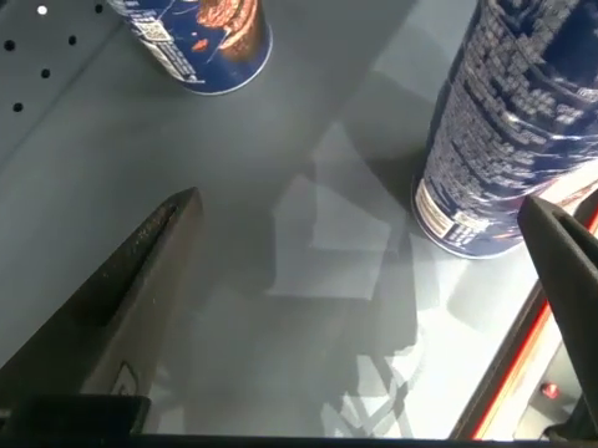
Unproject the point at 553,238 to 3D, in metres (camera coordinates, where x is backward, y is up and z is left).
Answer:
(-0.102, -0.004, -0.067)

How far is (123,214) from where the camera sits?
0.231 metres

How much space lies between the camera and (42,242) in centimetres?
23.3

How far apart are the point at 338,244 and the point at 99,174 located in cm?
14.1

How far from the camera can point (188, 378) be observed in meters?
0.207

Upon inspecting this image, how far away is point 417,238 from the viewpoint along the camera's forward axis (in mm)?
209

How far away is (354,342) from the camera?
20.1cm

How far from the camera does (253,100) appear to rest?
0.237 m

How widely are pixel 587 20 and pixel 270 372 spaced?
7.35 inches

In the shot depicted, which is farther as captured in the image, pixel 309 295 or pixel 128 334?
pixel 309 295

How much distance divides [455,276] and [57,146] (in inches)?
9.25

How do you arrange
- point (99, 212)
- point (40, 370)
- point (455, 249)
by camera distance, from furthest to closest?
point (99, 212) > point (455, 249) > point (40, 370)

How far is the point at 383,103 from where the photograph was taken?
0.750 feet

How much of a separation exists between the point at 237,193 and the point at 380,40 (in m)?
0.123

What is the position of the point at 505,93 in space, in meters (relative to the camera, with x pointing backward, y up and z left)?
(-0.088, 0.029, -0.046)

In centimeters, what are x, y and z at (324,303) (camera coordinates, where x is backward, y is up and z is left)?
(-20.7, -4.0, -1.3)

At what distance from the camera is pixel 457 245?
18.7 cm

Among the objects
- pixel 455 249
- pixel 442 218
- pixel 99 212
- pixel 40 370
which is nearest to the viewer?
pixel 40 370

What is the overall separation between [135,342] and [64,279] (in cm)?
16.8

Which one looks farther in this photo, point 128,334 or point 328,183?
point 328,183

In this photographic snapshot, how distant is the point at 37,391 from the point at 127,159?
0.191 meters

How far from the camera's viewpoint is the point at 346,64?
23.7 centimetres
